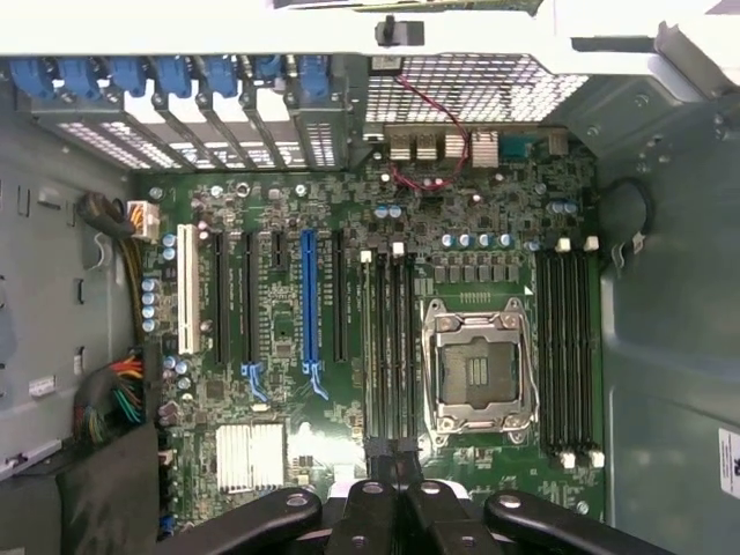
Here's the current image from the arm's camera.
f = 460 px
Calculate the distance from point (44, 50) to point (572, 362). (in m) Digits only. 0.344
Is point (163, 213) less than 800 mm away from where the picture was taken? yes
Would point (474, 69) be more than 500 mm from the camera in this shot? no
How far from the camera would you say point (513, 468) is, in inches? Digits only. 12.9
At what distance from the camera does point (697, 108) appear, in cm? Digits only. 20.3
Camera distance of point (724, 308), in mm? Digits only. 222
